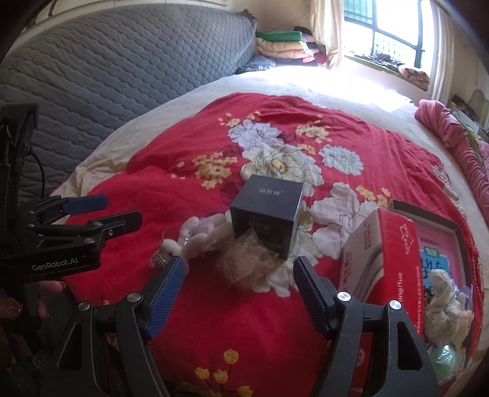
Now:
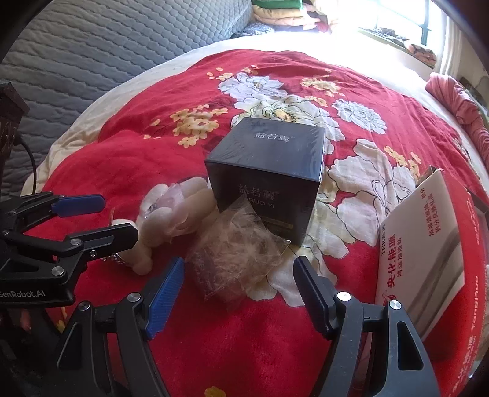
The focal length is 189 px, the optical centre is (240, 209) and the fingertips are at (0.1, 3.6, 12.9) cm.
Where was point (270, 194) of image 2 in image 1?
[267, 227]
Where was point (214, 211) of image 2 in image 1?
[232, 236]
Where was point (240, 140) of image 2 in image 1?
[249, 193]
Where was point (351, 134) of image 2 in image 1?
[329, 179]
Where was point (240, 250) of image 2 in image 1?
[250, 258]
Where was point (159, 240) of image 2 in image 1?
[197, 253]
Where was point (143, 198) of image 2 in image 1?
[182, 226]
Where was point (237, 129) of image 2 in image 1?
[247, 184]
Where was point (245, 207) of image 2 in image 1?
[253, 234]
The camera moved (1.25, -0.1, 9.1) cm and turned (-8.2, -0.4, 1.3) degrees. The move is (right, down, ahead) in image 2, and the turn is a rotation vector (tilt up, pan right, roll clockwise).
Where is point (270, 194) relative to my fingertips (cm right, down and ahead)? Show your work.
Match in image 1: (267, 227)
Lens distortion: small
Without the rotation = (267, 227) rotated by (8.2, 0.4, -1.3) degrees = (268, 199)
Disparity in y = 199 − 194 = 5 px, too small to triangulate
Estimated depth ≈ 11.7 cm
Right of the camera = (x − centre x) × depth / focal length = (270 − 240) × 11.7 / 189 = 1.9 cm
Down from the camera = (y − centre y) × depth / focal length = (194 − 209) × 11.7 / 189 = -0.9 cm
From the fingertips = (right, down, depth) − fingertips = (1.9, -0.9, 11.7) − (0.1, 3.6, 12.9) = (1.8, -4.5, -1.2) cm
Is that point where the fingertips would close? no
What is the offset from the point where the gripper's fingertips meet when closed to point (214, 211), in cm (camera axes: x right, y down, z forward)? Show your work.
Match in image 1: (232, 236)
Lens distortion: small
Without the rotation = (232, 236) rotated by (8.2, 0.4, -1.3) degrees = (234, 209)
Disparity in x = 234 − 214 = 20 px
Pixels from centre = 234 − 240 = -6 px
Depth = (focal length × move right − pixels from centre × move ahead) / disparity = (189 × 1.25 − (-6) × 9.1) / 20 = (236.25 − (-54.6)) / 20 = 290.85 / 20 = 14.5 cm
Right of the camera = (x − centre x) × depth / focal length = (214 − 240) × 14.5 / 189 = -2.0 cm
Down from the camera = (y − centre y) × depth / focal length = (211 − 209) × 14.5 / 189 = 0.2 cm
From the fingertips = (right, down, depth) − fingertips = (-2.0, 0.2, 14.5) − (0.1, 3.6, 12.9) = (-2.1, -3.4, 1.6) cm
Is that point where the fingertips would close? no
